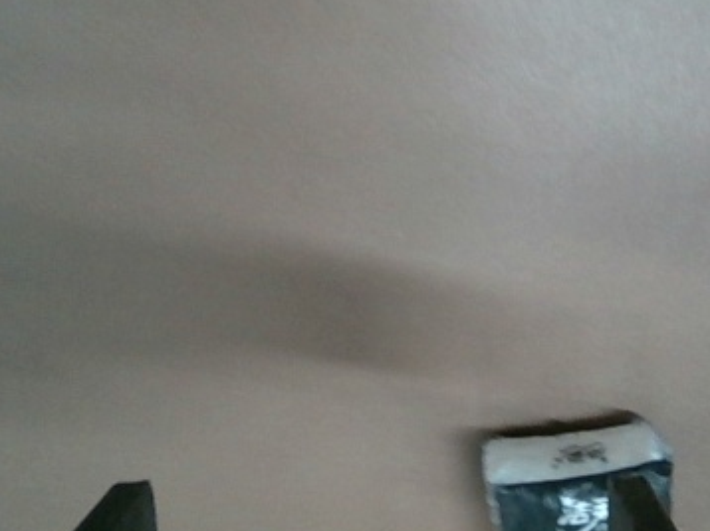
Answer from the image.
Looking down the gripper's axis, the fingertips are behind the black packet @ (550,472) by 47 mm.
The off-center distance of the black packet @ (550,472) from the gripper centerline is 44 mm right.
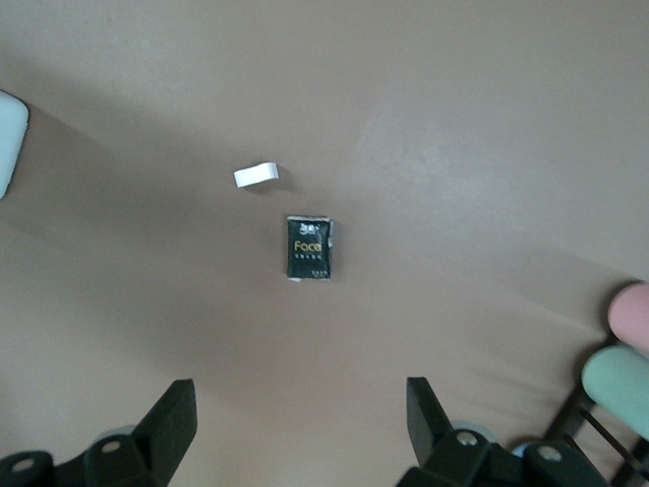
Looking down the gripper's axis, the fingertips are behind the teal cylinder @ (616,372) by 254 mm.
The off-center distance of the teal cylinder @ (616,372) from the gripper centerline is 335 mm right.
